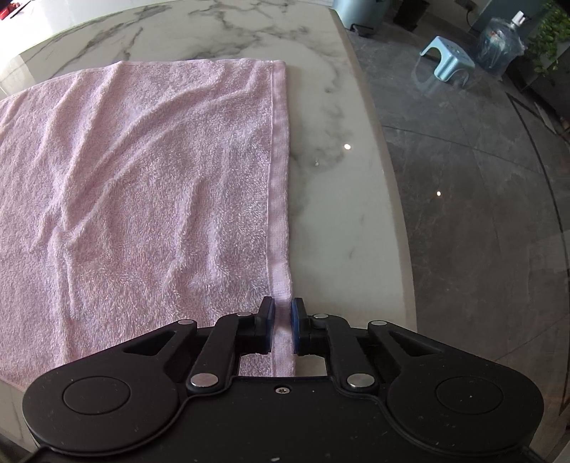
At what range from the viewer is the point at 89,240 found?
0.14 metres

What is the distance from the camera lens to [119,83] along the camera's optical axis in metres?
0.17

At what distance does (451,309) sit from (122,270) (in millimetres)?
1064

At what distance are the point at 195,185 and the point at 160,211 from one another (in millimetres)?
29

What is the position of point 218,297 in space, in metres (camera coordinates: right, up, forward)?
(-0.041, -0.031, 0.149)

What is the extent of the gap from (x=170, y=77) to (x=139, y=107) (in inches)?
1.71

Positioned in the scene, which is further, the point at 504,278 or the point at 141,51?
the point at 504,278

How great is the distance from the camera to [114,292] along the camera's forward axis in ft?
0.45

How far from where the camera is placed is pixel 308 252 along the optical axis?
165 millimetres

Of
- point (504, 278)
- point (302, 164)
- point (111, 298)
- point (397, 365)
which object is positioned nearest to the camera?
point (397, 365)

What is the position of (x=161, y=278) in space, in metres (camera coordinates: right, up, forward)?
(-0.077, -0.020, 0.146)

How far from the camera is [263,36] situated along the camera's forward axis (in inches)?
8.56

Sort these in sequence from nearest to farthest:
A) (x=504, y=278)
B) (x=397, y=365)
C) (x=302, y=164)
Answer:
(x=397, y=365) → (x=302, y=164) → (x=504, y=278)

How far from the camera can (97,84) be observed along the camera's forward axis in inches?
6.52

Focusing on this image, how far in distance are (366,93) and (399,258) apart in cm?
15.7

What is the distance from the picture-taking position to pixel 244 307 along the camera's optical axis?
150 mm

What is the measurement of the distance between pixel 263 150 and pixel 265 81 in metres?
0.08

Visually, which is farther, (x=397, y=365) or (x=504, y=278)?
(x=504, y=278)

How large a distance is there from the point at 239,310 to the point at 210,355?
0.269 ft

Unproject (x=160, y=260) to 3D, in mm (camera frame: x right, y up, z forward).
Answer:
(-79, -9, 149)

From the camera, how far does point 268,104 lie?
190 millimetres

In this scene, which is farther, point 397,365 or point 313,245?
point 313,245

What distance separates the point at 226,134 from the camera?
0.583 feet
